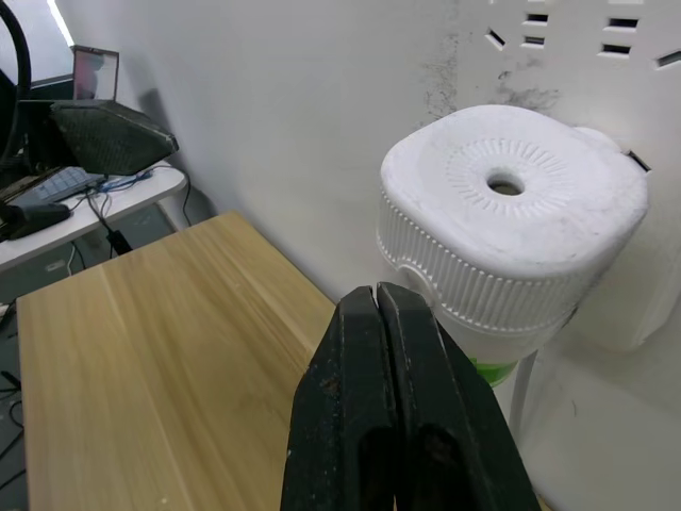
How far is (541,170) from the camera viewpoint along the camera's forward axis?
0.326 ft

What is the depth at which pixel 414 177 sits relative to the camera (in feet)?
0.333

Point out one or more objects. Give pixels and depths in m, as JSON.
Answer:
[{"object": "mosquito repellent heater", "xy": [511, 213], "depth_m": 0.092}]

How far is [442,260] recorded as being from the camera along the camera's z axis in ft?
0.306

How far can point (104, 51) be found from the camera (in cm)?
79.7

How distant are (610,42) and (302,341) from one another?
1.123ft

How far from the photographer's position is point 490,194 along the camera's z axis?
9.7 centimetres

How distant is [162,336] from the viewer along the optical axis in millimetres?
435

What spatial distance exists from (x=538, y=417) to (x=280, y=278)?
0.317 metres

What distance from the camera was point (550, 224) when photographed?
8.9 centimetres

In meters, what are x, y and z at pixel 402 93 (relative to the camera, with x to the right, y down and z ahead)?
(0.034, -0.089, 0.222)

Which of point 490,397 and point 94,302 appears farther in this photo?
point 94,302

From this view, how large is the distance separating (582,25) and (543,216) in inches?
3.03

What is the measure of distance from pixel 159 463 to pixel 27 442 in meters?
0.131

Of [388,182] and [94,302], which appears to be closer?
[388,182]

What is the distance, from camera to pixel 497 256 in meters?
0.085

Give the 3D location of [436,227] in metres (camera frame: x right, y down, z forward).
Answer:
(0.022, -0.007, 0.092)

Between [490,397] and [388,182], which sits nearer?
[490,397]
